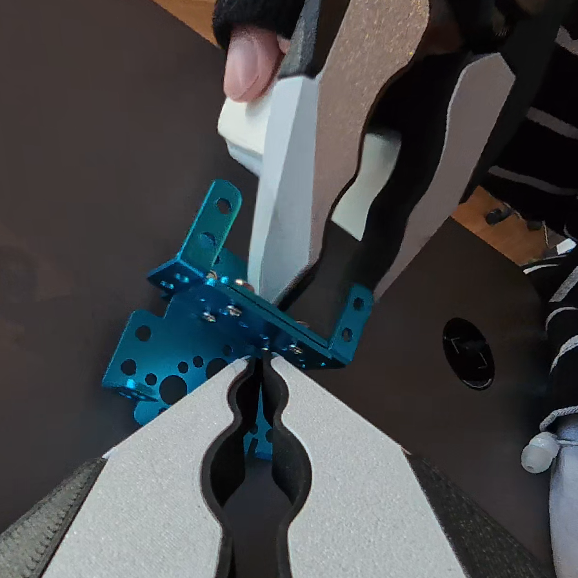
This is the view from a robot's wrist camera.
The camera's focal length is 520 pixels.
Input: Tell me if pixel (55, 166) is beyond 80 mm from the camera. Yes or no?
Output: yes
Input: Tell me how far into the scene pixel (361, 257) sits, measured from the camera.
Output: The camera is 180 mm from pixel (361, 257).
Input: What's the camera's distance to pixel (8, 120)?
Output: 163 mm.
Input: Does pixel (549, 137) sit beyond the 130 mm mark from the camera? Yes or no?
Output: yes
Input: How far from the camera would you say pixel (171, 210) is?
Output: Its depth is about 183 mm.
